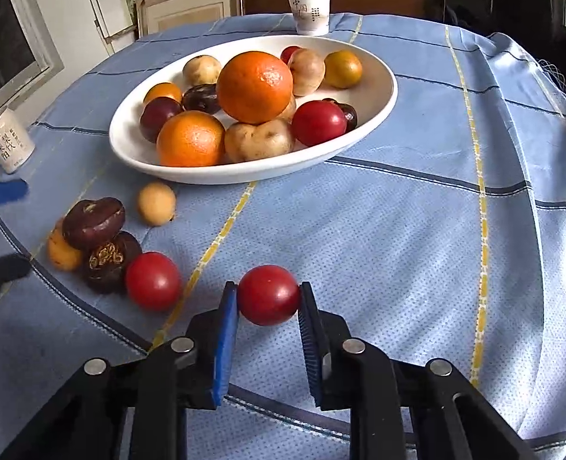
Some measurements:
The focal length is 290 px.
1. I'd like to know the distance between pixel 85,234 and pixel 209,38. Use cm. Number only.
49.0
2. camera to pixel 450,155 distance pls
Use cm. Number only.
19.6
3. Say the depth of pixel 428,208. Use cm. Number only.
17.0
